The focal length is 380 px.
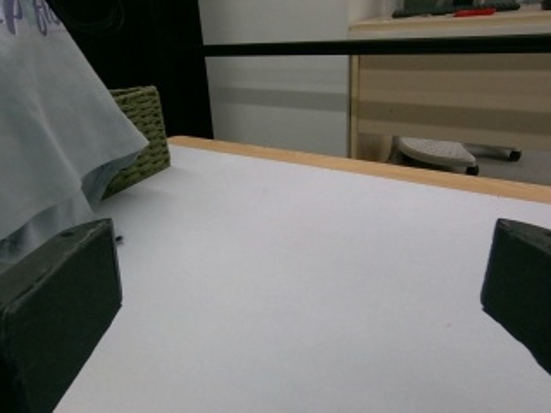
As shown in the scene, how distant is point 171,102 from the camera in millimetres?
1626

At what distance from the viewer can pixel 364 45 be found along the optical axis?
1145 millimetres

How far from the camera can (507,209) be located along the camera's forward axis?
38.7 centimetres

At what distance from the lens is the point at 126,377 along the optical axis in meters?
0.236

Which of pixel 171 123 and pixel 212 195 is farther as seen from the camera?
pixel 171 123

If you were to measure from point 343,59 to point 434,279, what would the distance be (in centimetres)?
140.4

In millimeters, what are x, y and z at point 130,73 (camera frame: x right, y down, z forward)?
(-577, -530, 1465)

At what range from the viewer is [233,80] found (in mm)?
1818

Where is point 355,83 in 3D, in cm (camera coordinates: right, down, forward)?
(33.2, -51.3, 156.4)

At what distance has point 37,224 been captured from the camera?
12.97 inches

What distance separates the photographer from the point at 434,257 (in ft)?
1.072

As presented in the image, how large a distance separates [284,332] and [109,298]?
7.62 inches

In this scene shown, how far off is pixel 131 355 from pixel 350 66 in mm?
1508

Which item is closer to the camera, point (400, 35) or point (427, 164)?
point (400, 35)

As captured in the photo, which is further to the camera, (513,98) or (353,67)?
(353,67)

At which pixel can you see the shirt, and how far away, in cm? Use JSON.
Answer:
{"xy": [6, 129], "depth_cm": 30.3}

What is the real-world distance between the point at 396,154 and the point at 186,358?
2.124 m

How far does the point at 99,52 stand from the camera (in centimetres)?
136.1
